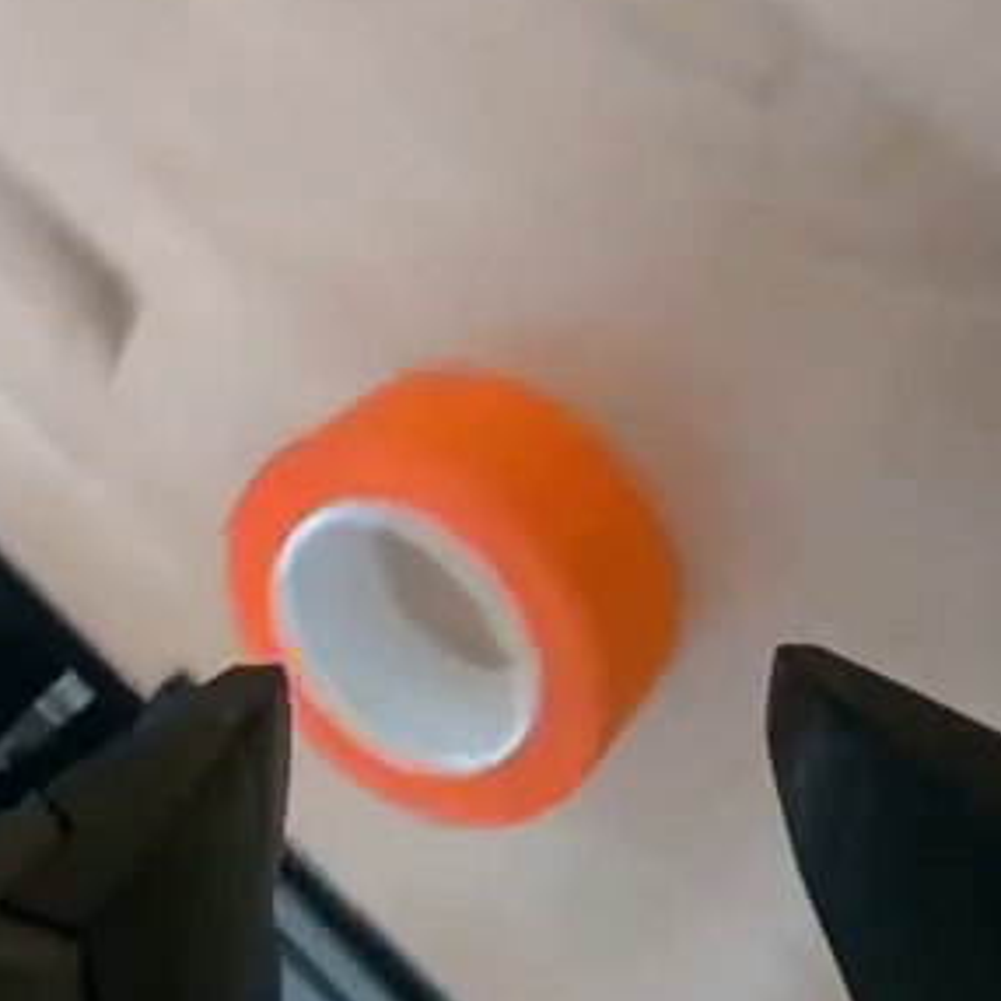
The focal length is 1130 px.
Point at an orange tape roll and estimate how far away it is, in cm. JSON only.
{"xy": [449, 544], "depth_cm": 14.4}
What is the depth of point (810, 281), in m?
0.125
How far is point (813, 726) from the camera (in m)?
0.094
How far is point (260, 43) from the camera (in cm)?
15.5
